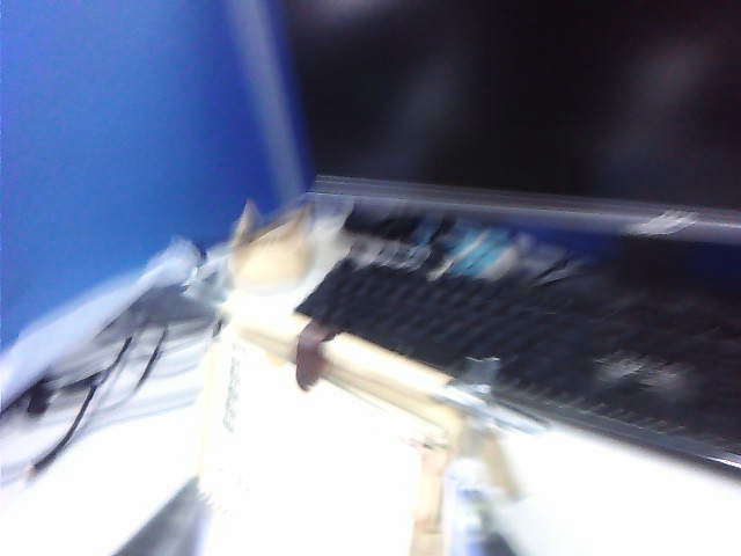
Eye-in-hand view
How close are the fingertips to the brown strap, distance-wise (millimetres)? Just the number.
200

Estimate the distance between the fingertips and the black keyboard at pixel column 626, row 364. Measure in millimetres. Just the number.
360

